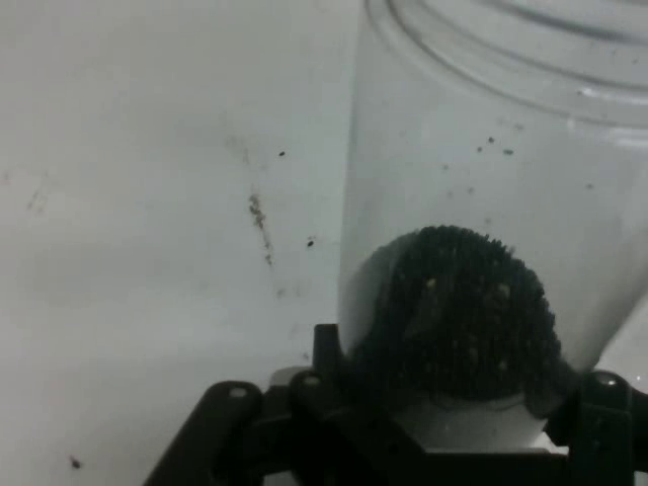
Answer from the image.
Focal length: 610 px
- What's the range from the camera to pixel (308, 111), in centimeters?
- Approx. 32.4 cm
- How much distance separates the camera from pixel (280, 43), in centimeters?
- Approx. 35.9 cm
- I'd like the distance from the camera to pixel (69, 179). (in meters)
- Approx. 0.273 m
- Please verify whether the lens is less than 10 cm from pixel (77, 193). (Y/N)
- N
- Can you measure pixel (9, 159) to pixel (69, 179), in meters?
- Approx. 0.030 m
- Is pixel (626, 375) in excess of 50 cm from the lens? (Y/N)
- N
